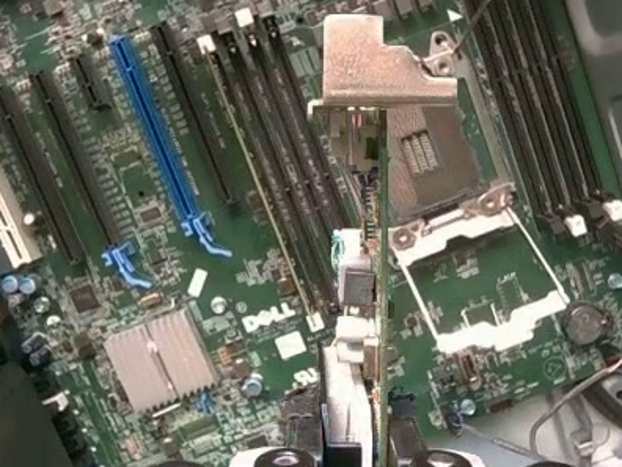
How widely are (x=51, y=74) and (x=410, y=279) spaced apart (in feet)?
0.642

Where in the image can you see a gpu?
[352,283]

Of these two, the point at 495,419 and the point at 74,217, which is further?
the point at 495,419

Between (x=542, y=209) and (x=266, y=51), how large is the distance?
0.156 m

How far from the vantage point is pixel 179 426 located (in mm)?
319

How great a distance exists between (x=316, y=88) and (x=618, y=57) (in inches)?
5.47

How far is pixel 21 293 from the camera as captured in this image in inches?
11.93

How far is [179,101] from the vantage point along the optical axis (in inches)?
11.37

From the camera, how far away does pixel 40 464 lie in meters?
0.270

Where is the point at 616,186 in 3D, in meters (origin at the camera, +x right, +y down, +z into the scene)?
(0.155, -0.024, 0.311)

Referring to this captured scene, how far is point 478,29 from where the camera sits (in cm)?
29.7

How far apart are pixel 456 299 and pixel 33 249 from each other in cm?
21.0

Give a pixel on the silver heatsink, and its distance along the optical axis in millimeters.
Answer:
(159, 357), 305 millimeters

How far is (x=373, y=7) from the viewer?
0.294 m

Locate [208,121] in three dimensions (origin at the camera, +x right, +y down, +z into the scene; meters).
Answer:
(-0.049, -0.053, 0.298)

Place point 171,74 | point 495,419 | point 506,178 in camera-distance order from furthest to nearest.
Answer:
point 495,419 > point 506,178 > point 171,74

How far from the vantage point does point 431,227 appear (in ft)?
0.997

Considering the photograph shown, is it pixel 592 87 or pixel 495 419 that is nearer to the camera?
pixel 592 87

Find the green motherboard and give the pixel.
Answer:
(156,187)

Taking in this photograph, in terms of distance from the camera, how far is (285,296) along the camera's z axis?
12.31 inches
